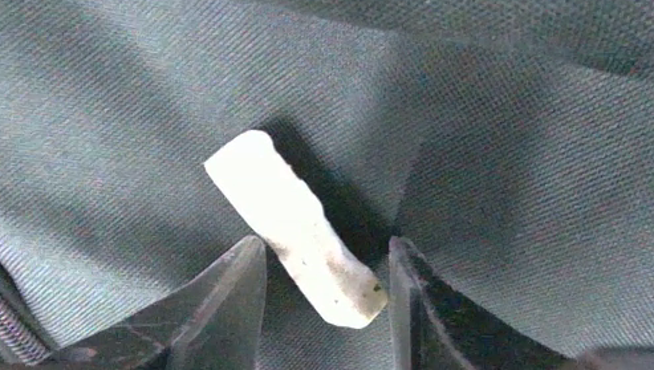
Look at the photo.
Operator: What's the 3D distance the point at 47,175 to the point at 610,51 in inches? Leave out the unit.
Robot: 4.9
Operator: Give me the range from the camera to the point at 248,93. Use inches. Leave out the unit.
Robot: 5.2
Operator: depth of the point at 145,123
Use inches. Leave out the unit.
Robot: 5.4
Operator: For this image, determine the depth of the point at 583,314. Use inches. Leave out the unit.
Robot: 5.0
